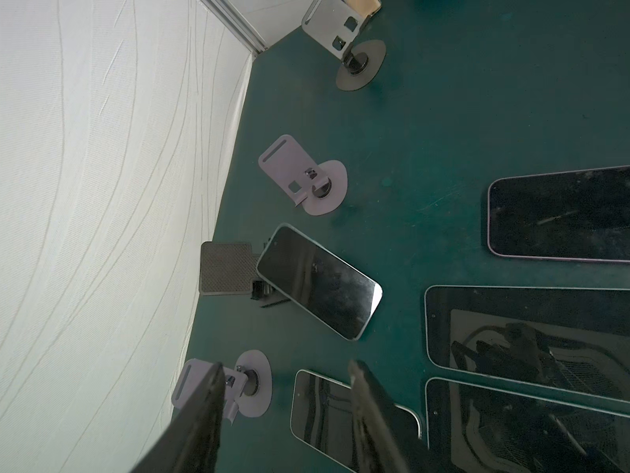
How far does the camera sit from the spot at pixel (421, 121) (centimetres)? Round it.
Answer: About 34cm.
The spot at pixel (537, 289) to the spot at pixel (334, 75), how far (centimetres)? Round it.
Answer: approx 40cm
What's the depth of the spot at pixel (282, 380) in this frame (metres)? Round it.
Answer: About 0.37m from the camera.
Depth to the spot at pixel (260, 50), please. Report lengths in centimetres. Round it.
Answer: Estimated at 68cm.
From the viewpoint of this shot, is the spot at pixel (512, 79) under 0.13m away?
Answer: no
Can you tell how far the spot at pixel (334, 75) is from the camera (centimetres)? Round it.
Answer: 46cm, roughly.
